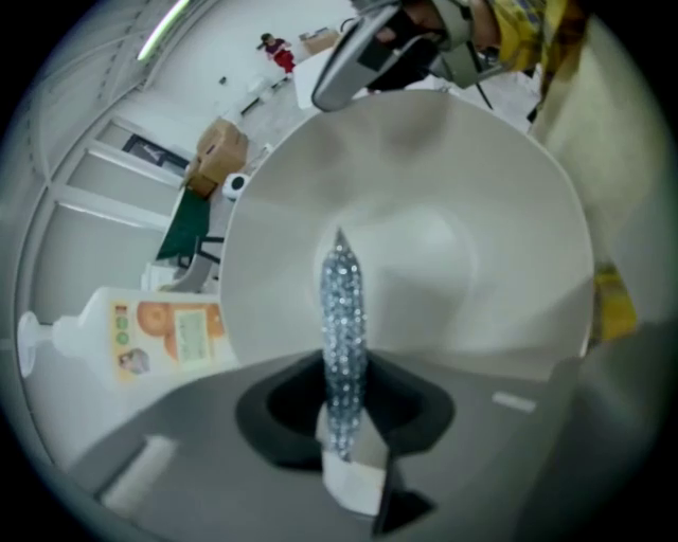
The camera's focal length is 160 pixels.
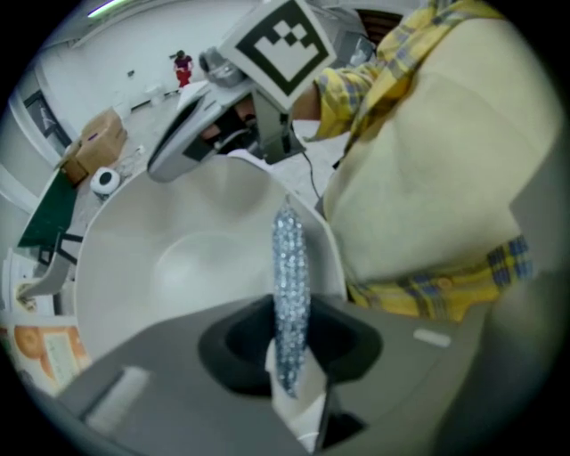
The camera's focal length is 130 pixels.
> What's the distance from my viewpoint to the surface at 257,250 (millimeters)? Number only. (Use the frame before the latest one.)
175
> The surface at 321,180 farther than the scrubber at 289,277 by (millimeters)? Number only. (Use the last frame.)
1387
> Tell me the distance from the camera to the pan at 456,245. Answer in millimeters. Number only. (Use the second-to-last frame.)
136
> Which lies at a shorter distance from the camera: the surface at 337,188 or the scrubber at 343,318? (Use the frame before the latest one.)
scrubber at 343,318
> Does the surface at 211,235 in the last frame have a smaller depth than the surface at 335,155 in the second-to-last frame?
Nope
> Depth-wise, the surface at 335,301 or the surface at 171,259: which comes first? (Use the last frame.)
surface at 335,301
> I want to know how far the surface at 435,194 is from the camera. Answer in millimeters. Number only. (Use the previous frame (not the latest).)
145
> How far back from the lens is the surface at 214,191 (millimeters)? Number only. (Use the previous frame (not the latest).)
2071
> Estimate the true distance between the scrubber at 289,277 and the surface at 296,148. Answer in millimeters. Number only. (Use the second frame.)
156
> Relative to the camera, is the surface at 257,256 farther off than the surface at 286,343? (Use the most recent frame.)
Yep
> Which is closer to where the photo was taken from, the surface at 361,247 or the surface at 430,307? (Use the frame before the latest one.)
surface at 430,307
